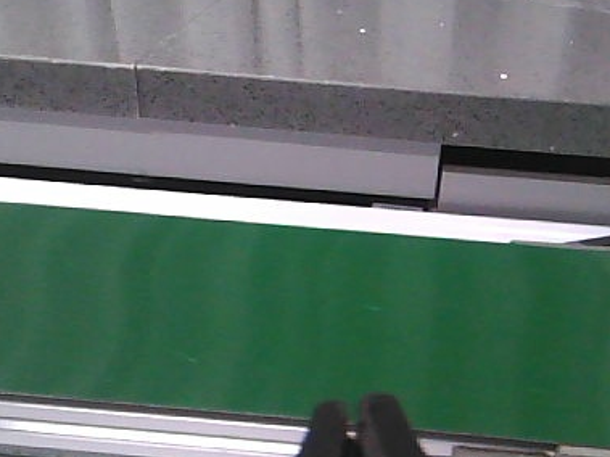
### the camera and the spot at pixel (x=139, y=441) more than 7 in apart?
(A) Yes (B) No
A

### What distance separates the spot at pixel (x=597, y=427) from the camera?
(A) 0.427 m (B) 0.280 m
B

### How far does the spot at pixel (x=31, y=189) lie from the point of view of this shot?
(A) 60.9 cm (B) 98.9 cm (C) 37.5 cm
A

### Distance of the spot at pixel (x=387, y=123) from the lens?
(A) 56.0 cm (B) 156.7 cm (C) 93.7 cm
A

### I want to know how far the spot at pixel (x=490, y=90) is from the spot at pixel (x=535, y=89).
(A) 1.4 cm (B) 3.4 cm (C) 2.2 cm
B

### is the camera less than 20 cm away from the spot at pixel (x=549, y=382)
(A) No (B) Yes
A

